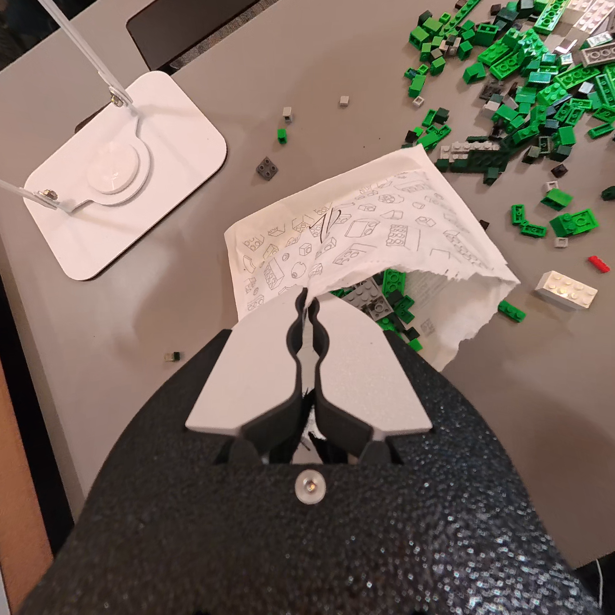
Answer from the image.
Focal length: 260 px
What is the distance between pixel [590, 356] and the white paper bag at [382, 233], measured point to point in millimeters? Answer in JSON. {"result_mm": 200}
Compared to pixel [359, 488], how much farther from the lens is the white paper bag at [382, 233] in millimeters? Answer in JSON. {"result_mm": 87}
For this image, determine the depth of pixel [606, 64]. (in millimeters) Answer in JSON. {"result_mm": 220}
